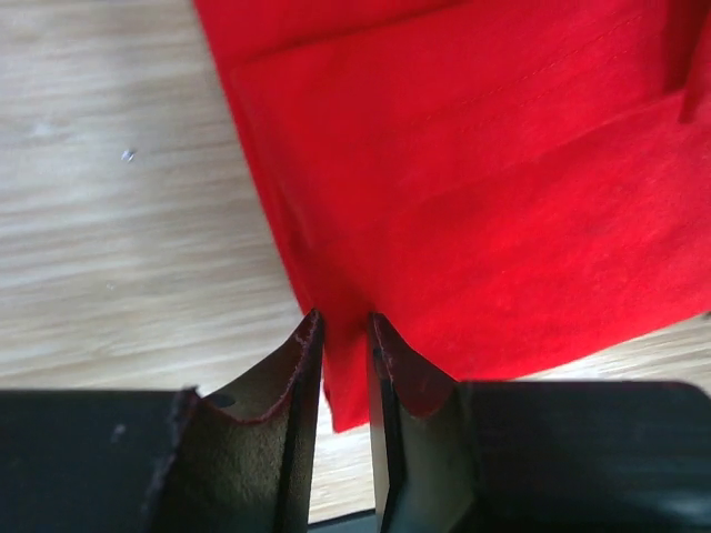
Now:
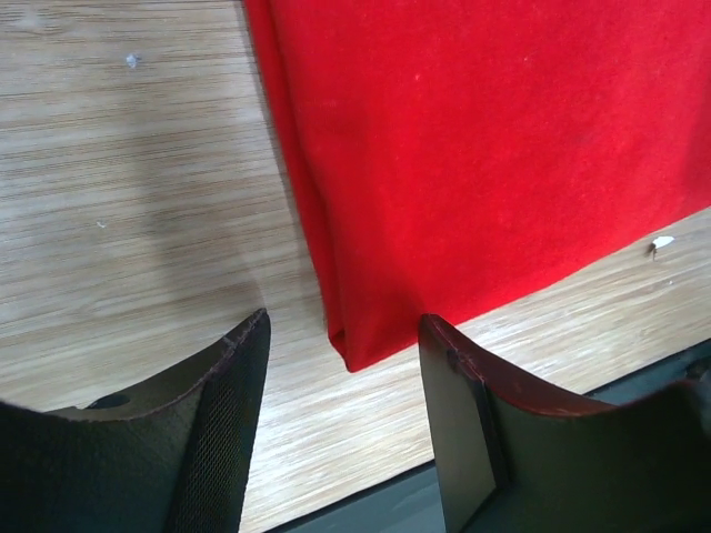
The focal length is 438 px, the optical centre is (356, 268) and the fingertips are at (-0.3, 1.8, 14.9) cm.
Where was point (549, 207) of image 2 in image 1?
[555, 294]
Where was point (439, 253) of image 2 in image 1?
[429, 332]
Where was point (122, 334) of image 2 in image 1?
[135, 371]
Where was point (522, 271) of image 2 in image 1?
[520, 354]
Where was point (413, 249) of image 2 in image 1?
[403, 327]
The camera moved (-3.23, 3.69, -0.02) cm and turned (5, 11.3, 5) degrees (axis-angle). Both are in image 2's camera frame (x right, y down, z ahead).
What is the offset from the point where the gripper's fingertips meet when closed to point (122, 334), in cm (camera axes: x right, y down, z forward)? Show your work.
Same point in image 1: (135, 371)
Lens distortion: small
With the camera's turn undone = (135, 371) rotated by (-5, -11.3, -5) degrees = (18, 456)
Disparity in y = 456 - 334 = 122 px
Pixels from centre = 456 - 268 = 188 px
Depth = (focal length × move down - pixels from centre × move ahead) / disparity = (438 × 3.69 - 188 × (-0.02)) / 122 = (1616.22 - (-3.76)) / 122 = 1619.98 / 122 = 13.3 cm
Right of the camera = (x - centre x) × depth / focal length = (122 - 356) × 13.3 / 438 = -7.1 cm
Down from the camera = (y - centre y) × depth / focal length = (334 - 268) × 13.3 / 438 = 2.0 cm
From the fingertips = (right, down, depth) - fingertips = (-7.1, 2.0, 13.3) - (-0.3, 1.8, 14.9) = (-6.8, 0.2, -1.6) cm
Is that point where the fingertips would close? no
